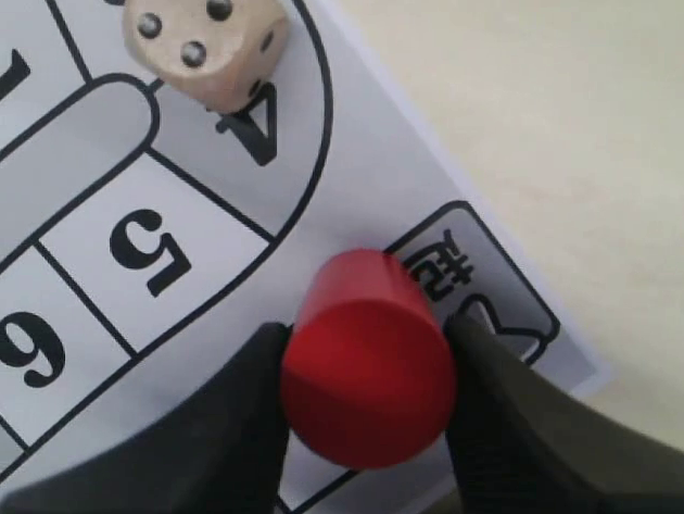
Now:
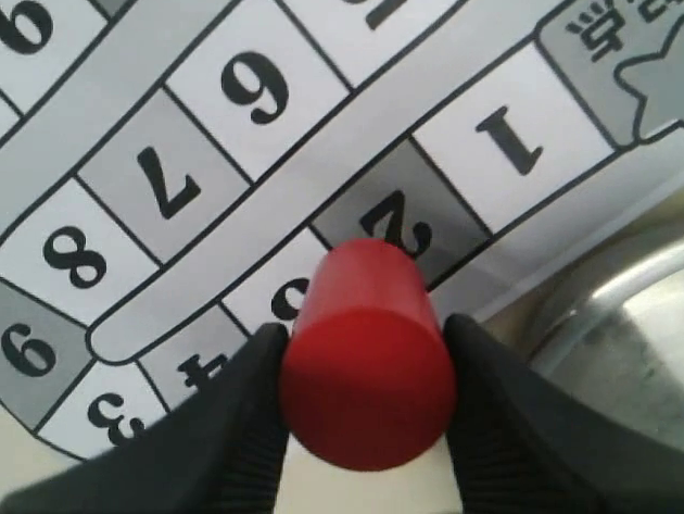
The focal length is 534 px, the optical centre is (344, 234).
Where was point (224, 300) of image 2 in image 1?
out of view
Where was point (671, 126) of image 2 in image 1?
hidden
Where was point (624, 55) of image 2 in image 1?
hidden
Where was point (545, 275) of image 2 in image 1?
out of view
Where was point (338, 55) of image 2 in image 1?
[116, 323]
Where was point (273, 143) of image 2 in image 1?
[47, 409]
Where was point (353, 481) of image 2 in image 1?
out of view
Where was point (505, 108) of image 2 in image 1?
hidden
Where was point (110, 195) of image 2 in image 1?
out of view
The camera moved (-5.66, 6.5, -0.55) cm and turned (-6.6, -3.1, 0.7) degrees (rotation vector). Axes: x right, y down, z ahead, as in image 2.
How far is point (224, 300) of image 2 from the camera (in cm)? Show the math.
In image 1: out of view, so can't triangulate
Depth ≈ 19.4 cm
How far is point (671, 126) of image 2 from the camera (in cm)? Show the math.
In image 1: hidden, so can't triangulate
Depth ≈ 16.7 cm
